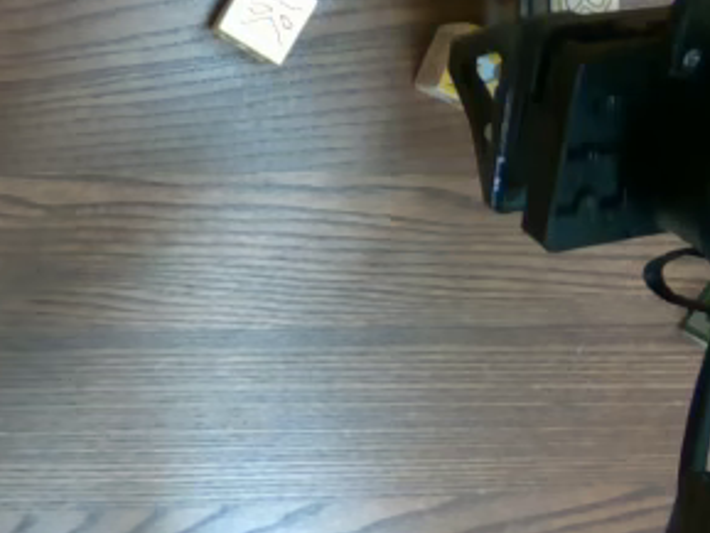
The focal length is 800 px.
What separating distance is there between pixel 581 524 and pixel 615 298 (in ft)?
0.408

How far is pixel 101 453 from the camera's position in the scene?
0.366m

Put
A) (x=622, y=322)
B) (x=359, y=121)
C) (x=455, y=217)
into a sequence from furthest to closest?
(x=622, y=322) > (x=455, y=217) > (x=359, y=121)

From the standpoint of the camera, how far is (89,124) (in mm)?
328

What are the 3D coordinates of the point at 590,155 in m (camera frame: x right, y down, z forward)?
(0.068, -0.033, 0.245)

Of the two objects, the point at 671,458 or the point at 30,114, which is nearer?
the point at 30,114

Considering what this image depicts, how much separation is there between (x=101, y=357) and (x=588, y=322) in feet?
0.782

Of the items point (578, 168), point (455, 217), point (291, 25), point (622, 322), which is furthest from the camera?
point (622, 322)

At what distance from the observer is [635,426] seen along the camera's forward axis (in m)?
0.441

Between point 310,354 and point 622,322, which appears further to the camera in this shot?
point 622,322

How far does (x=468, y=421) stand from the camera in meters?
0.414

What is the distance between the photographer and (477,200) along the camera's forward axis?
38.6 cm

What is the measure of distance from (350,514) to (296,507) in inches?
1.12

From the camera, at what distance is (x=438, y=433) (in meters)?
0.411

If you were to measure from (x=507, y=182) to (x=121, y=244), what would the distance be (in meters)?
0.170

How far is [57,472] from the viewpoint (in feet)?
1.191

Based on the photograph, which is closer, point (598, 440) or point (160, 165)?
point (160, 165)

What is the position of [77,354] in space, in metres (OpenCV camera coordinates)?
(-0.126, 0.041, 0.352)

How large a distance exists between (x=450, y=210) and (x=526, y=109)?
0.128 m

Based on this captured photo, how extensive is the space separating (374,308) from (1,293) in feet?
0.564

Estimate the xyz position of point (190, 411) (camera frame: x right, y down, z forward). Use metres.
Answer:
(-0.078, 0.068, 0.373)

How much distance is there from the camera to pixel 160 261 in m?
0.352

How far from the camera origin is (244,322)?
14.55 inches
